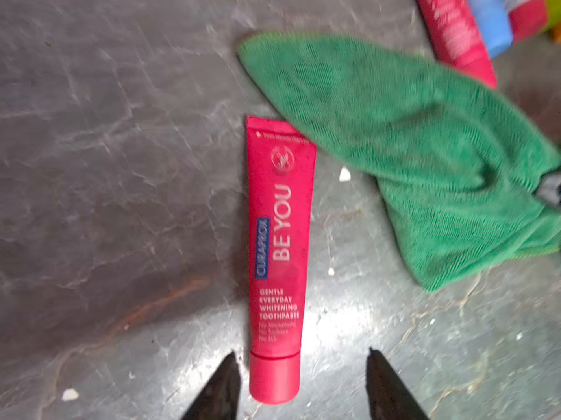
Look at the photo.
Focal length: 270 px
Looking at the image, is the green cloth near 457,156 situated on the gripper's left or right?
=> right
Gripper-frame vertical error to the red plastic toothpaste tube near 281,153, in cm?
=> up 4.7 cm
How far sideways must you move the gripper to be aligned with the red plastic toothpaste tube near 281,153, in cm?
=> left 1.4 cm
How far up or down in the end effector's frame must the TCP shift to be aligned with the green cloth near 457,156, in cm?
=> up 4.6 cm
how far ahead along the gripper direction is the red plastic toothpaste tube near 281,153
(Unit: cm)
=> 9.6 cm
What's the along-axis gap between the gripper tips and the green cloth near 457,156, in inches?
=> 3.6 in
